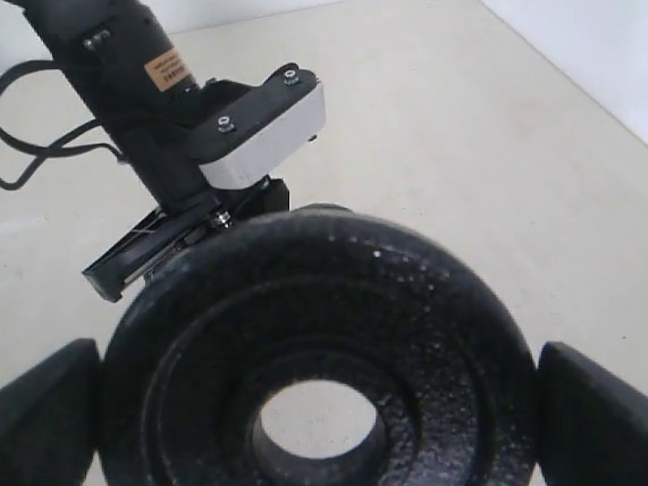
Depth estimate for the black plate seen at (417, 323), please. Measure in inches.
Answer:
3.8
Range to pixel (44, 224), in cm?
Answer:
55.5
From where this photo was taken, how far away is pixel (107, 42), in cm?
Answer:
23.4
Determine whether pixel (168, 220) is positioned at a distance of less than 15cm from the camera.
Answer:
No.
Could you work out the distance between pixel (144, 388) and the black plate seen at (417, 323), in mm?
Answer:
48
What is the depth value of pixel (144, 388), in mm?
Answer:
98
